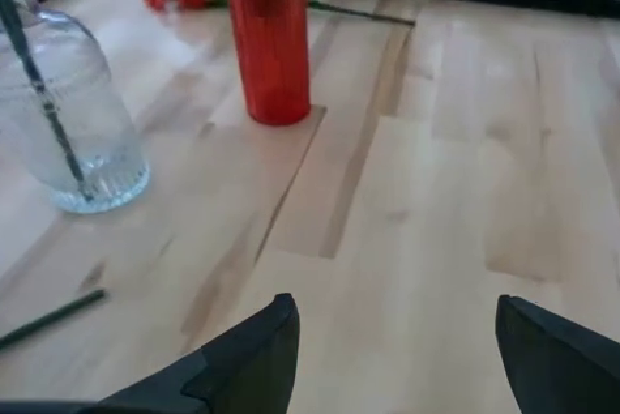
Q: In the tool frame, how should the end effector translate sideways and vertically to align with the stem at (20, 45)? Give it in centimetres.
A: left: 17.8 centimetres / up: 7.5 centimetres
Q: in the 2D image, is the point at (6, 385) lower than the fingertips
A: yes
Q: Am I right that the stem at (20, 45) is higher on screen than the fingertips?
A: yes
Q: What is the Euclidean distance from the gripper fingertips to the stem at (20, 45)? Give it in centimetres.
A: 23.2 centimetres
